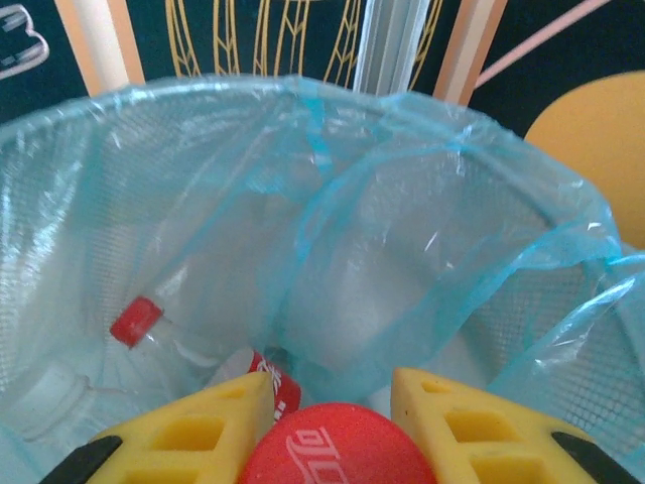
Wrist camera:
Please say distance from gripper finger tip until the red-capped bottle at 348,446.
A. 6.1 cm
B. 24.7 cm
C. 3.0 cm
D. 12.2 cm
C.
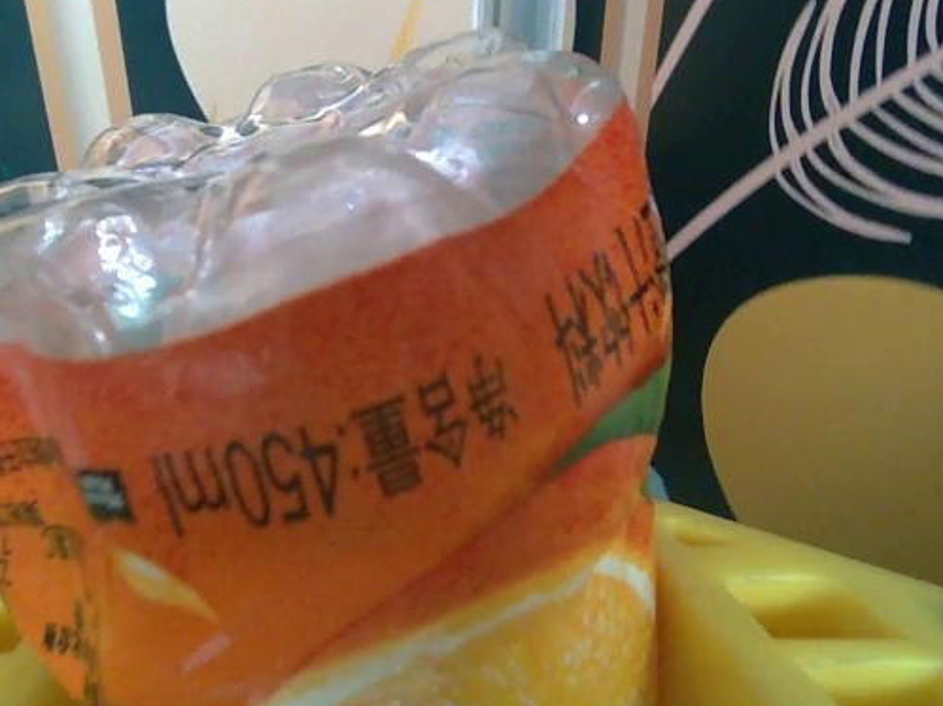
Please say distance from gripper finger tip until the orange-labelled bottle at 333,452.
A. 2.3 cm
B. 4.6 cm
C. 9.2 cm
B.
